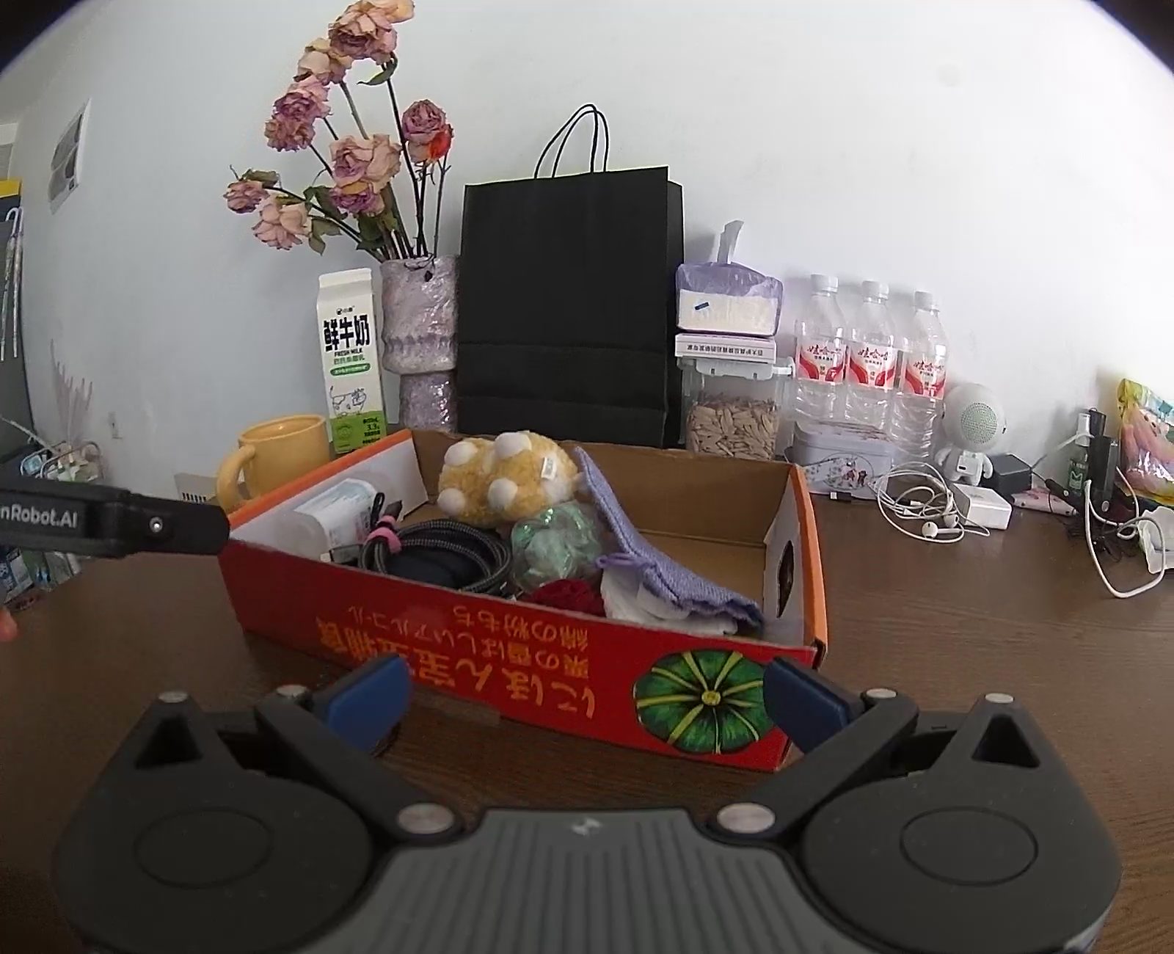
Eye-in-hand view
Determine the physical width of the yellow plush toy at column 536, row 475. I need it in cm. 5.1 centimetres
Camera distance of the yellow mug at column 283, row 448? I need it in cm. 45.1 centimetres
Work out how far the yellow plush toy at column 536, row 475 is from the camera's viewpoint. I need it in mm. 317 millimetres
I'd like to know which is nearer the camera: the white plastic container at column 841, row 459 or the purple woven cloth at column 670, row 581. the purple woven cloth
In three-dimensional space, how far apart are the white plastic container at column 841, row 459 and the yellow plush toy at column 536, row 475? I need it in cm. 34.2 centimetres
